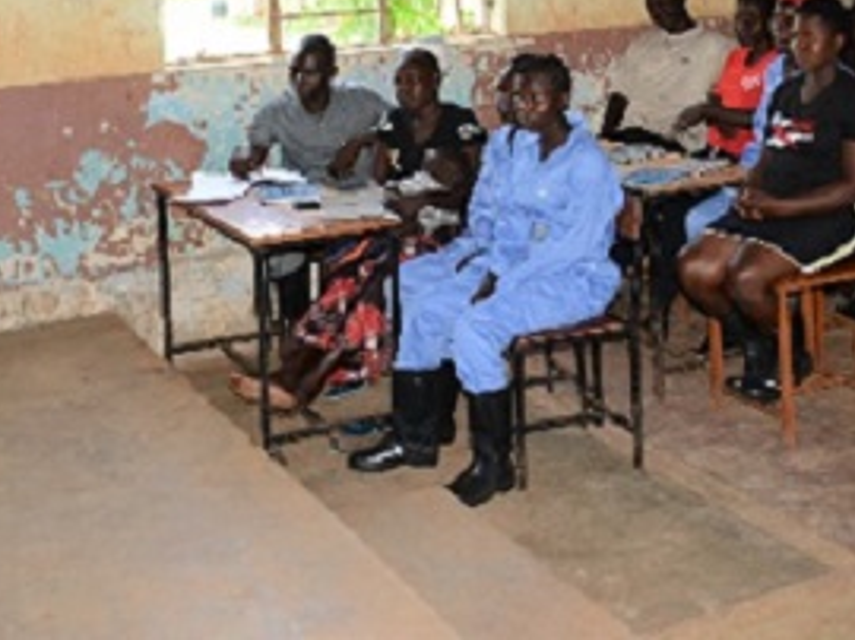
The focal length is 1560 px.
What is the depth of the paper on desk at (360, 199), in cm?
514.5
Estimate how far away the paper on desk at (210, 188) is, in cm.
550.8
